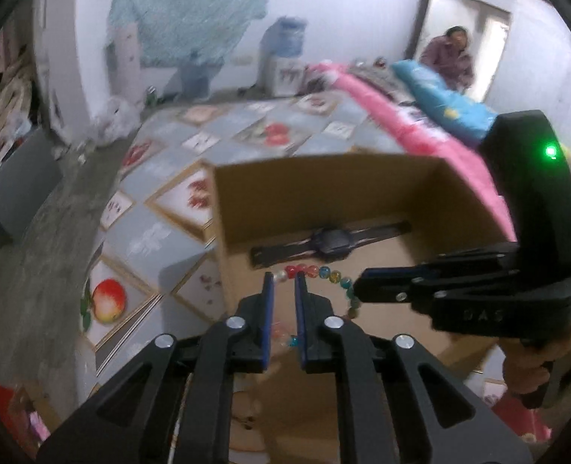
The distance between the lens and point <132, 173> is 32.7 cm.
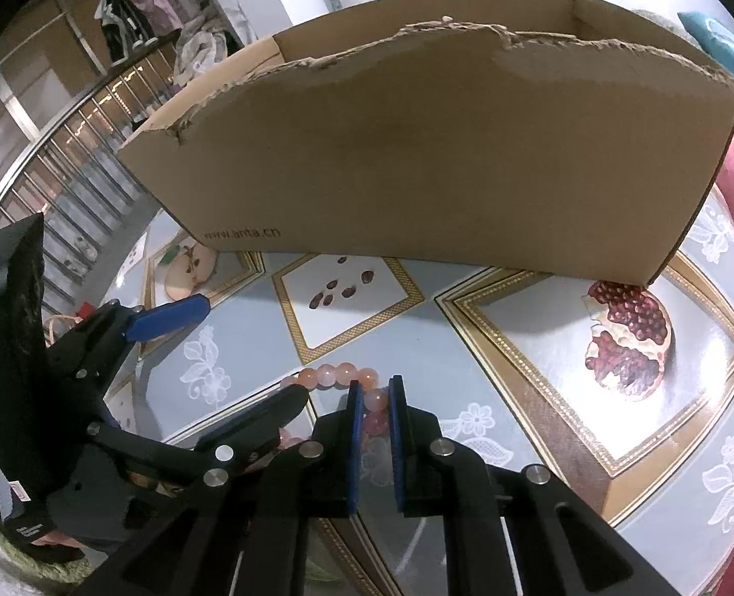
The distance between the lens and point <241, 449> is 9.2 cm.
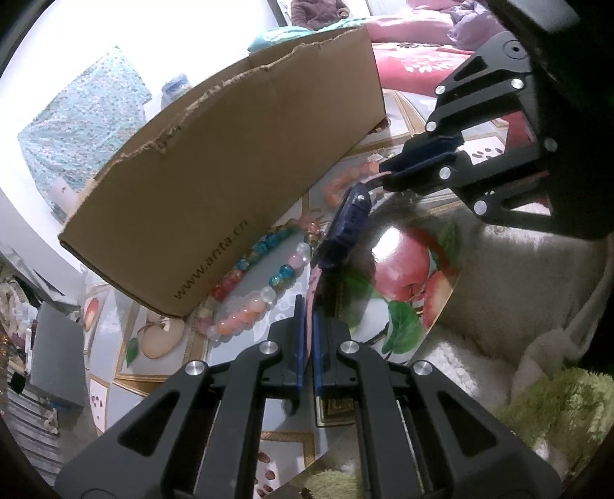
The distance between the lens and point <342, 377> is 7.0 cm.
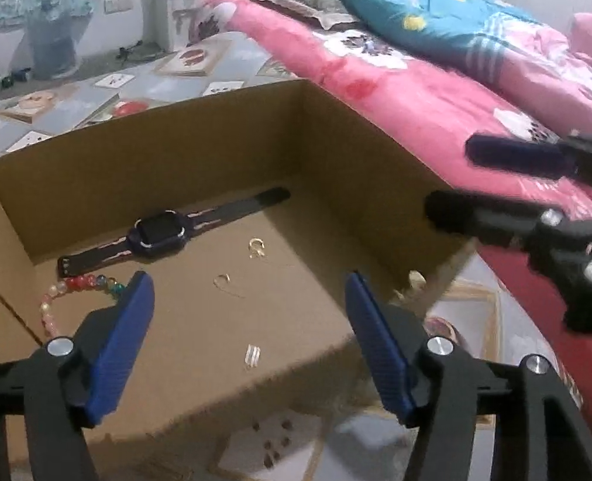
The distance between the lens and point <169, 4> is 155.6 cm.
